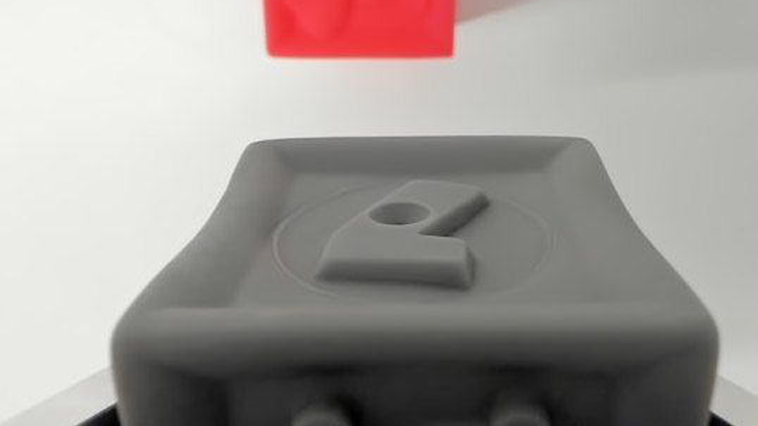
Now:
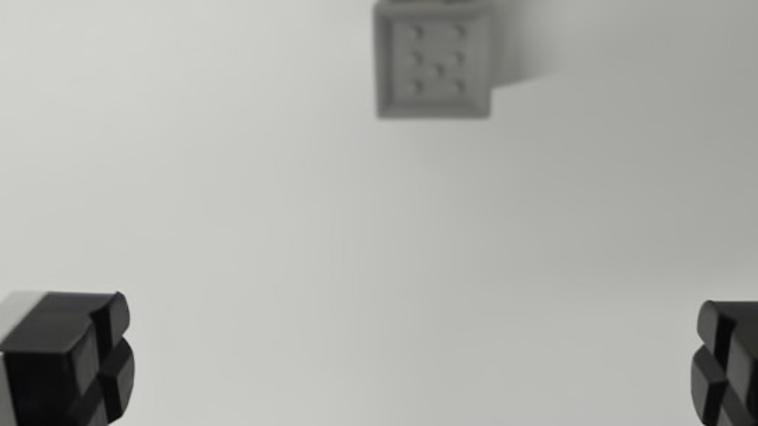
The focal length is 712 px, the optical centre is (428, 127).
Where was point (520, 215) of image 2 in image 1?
out of view
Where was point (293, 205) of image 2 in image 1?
out of view
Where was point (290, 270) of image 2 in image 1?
out of view
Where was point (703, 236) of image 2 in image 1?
out of view
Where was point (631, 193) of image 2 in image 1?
out of view
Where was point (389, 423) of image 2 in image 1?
out of view
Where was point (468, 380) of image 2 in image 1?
out of view
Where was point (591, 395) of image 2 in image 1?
out of view
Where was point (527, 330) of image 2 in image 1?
out of view
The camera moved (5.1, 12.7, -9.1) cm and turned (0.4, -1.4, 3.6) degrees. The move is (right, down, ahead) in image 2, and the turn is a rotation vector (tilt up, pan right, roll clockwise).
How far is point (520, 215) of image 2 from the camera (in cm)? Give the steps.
In image 1: out of view, so can't triangulate
Depth by eye ≈ 40.6 cm
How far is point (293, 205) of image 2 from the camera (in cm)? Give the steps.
In image 1: out of view, so can't triangulate
Depth by eye ≈ 40.6 cm
